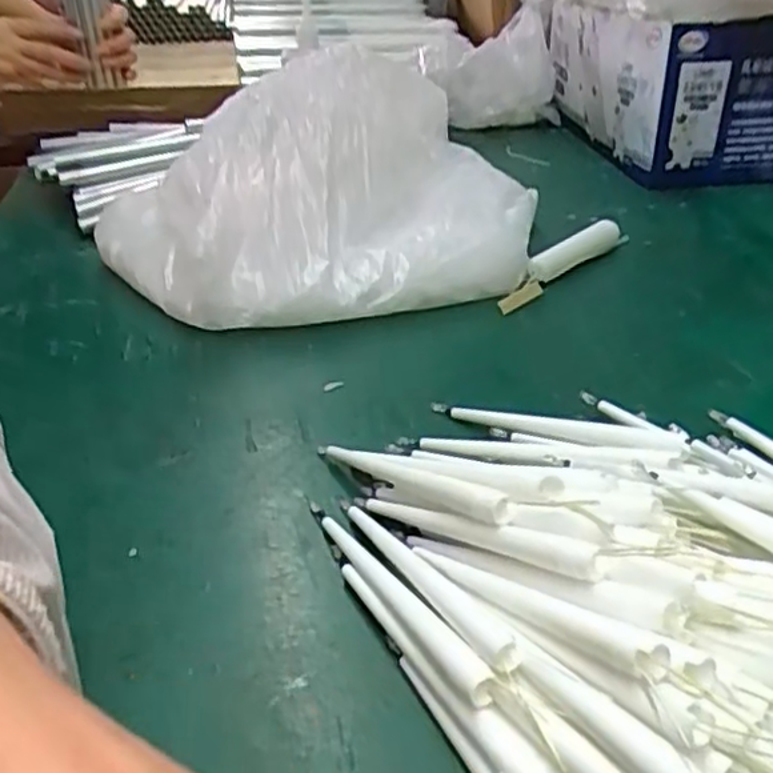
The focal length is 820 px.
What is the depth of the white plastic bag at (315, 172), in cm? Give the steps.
Opposite edges: (96, 249), (535, 191)
Physical size ~ 29.4 cm
Apparent size = sqrt((535 - 96)**2 + (249 - 191)**2) = 443 px
Distance from the camera = focal length * physical size / apparent size = 820 * 29.4 / 443 = 54.4 cm
